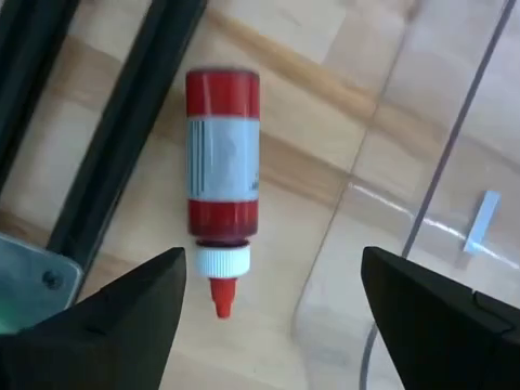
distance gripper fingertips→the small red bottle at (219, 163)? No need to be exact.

6 cm

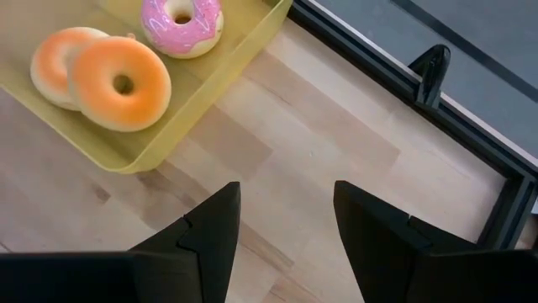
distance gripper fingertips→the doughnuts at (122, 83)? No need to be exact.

21 cm

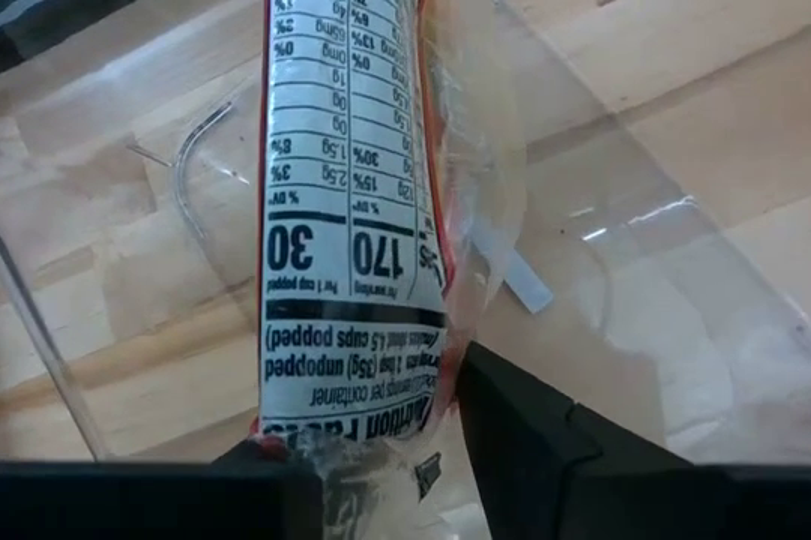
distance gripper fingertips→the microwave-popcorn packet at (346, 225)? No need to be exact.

5 cm

